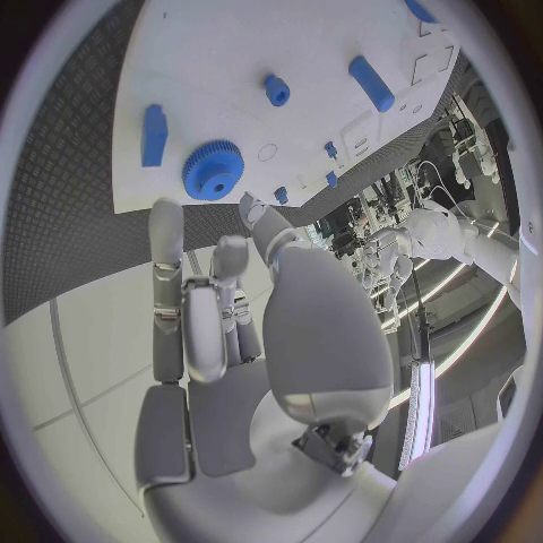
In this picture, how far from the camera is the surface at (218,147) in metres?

0.108 m

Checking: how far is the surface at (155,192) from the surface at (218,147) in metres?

0.073 m

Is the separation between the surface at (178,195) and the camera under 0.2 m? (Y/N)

Y

